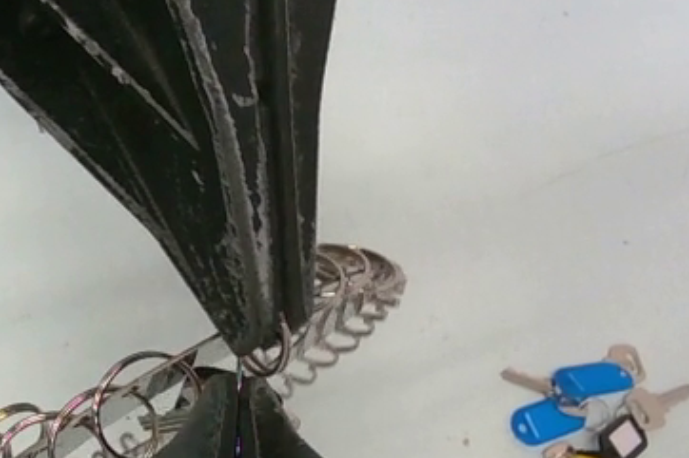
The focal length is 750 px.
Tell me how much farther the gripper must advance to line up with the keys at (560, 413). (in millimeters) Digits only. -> 133
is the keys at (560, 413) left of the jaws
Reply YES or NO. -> NO
